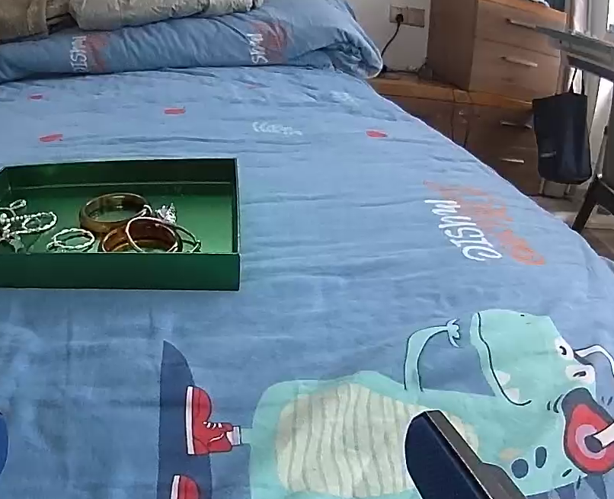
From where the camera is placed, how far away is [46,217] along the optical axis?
44.8cm

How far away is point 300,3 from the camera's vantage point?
4.768ft

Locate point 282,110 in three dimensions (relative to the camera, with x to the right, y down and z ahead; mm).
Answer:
(-43, -279, 920)

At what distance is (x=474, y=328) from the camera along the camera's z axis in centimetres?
35.3

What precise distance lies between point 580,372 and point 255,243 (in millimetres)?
314

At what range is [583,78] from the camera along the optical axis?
1526 mm

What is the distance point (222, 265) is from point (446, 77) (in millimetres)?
1807

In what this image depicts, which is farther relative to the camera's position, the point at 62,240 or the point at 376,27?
the point at 376,27

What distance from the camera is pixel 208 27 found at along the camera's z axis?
130.4 cm

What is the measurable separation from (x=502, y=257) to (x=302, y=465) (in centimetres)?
32.4

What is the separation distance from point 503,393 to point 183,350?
23.0 centimetres

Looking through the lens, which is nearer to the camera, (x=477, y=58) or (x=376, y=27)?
(x=477, y=58)

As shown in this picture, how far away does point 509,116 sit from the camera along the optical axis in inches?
69.52

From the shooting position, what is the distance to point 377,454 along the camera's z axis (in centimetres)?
25.9

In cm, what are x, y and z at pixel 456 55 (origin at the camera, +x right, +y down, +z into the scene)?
(64.4, -78.5, 175.1)

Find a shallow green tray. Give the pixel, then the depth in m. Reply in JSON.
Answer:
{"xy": [83, 270], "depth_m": 0.345}

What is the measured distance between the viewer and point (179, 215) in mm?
477

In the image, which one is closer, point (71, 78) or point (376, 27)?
point (71, 78)
